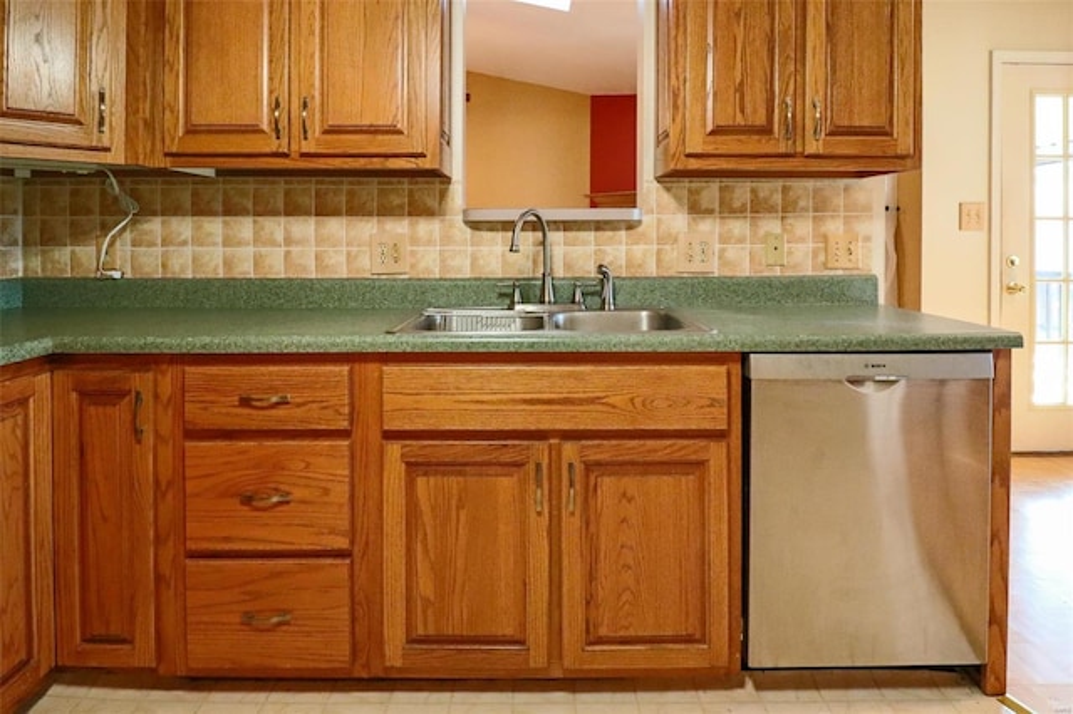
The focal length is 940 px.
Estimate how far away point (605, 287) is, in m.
2.557
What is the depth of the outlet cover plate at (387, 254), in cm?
262.9
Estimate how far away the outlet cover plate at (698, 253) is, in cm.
264.8
